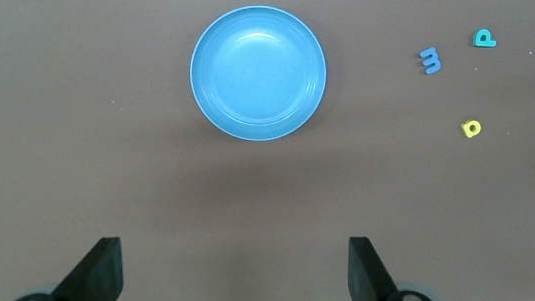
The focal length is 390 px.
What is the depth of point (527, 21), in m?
0.571
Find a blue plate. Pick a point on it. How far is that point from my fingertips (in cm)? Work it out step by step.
Where the fingertips would meet: at (236, 246), depth ≈ 16.4 cm
Blue plate: at (259, 64), depth ≈ 57.6 cm
Ahead = object depth − fingertip depth = 57.6 − 16.4 = 41.2 cm
Right of the fingertips ≈ 0.8 cm
Down from the fingertips ≈ -11.7 cm
Distance = √(ahead² + right² + down²) = √(41.2² + 0.8² + (-11.7)²) = 42.8 cm
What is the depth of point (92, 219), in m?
0.625
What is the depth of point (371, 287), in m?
0.117
